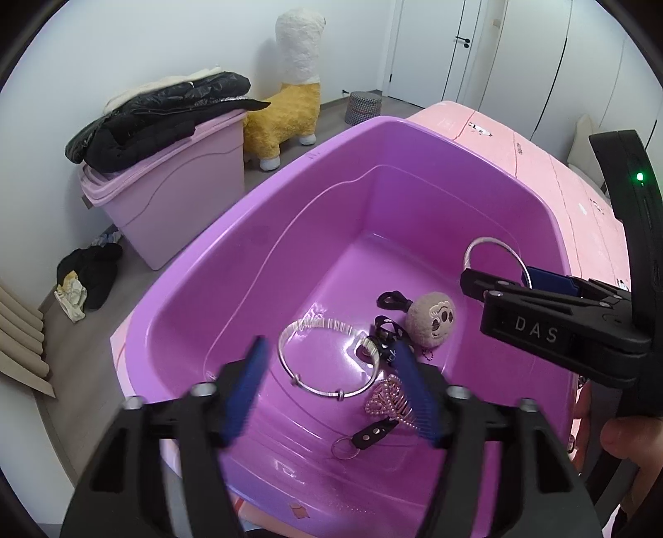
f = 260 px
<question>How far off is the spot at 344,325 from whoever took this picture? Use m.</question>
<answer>0.305 meters</answer>
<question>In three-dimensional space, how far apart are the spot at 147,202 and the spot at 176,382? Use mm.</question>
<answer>847 millimeters</answer>
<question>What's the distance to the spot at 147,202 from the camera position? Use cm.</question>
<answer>66.8 centimeters</answer>
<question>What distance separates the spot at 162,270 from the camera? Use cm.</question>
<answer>89.7 centimeters</answer>
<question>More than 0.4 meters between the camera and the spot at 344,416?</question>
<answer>no</answer>
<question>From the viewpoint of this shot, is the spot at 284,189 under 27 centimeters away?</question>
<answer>yes</answer>
